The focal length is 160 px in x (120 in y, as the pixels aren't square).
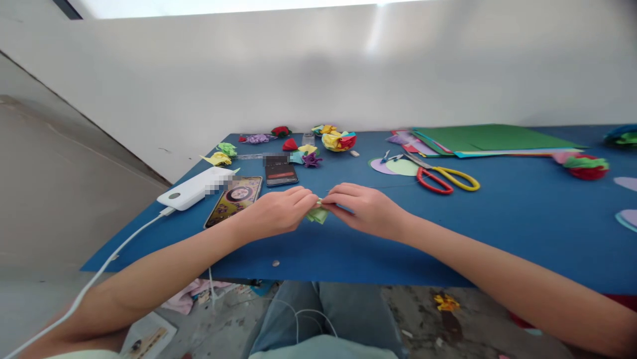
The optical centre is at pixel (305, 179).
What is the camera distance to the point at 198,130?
0.666 m

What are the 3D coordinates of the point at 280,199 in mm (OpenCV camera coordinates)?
(-32, 34, 200)

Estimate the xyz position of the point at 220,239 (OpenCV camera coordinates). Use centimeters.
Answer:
(-10.5, 9.7, 19.3)

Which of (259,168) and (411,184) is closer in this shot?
(411,184)

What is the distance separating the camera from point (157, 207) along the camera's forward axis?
0.318 metres

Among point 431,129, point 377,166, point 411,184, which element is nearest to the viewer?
point 411,184

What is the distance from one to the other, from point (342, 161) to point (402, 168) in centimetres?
15.1

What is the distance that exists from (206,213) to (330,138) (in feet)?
1.222

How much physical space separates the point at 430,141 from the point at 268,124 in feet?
1.908

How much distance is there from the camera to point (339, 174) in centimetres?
39.4

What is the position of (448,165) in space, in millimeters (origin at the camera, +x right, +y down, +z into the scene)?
(368, -49, 405)

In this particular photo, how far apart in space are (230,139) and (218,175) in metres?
0.327

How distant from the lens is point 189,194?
31.7 centimetres

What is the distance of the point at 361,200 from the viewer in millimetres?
185

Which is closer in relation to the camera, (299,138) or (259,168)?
(259,168)

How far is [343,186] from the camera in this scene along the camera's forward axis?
220mm

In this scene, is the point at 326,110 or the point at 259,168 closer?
the point at 259,168

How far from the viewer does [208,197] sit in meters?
0.330

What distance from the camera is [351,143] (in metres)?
0.439

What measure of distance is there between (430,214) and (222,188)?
1.380 feet

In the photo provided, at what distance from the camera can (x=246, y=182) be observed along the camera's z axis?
36.4 cm

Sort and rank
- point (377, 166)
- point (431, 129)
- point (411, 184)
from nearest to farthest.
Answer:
point (411, 184), point (377, 166), point (431, 129)

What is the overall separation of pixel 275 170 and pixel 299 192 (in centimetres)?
20.4
